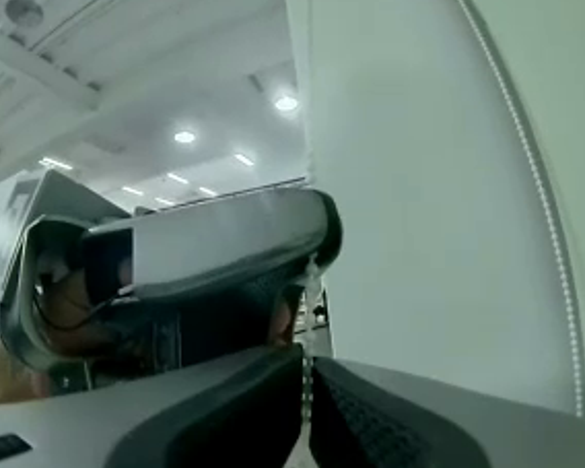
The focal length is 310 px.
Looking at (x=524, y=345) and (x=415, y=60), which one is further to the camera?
(x=415, y=60)

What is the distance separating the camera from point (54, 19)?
1.31 m

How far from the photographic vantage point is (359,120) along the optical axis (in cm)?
30.7

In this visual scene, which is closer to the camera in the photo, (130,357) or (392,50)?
(130,357)

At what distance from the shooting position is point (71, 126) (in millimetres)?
2116

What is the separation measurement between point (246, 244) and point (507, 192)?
256 millimetres

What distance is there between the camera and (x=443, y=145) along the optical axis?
0.27 metres

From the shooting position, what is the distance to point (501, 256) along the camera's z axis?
0.24 metres

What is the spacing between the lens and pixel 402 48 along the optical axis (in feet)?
0.98

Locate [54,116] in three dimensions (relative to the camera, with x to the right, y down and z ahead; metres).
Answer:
(-2.033, -0.942, 2.159)

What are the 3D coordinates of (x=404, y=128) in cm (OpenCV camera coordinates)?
(11.3, -10.5, 28.9)

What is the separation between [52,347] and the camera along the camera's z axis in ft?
0.40

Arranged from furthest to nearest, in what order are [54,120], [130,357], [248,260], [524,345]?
[54,120]
[524,345]
[130,357]
[248,260]

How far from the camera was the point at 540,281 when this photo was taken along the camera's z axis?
0.23 metres

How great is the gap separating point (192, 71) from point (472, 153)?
6.553 feet

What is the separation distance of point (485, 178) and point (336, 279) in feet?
0.56

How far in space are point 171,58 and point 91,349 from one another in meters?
2.23

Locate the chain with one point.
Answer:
[307, 384]
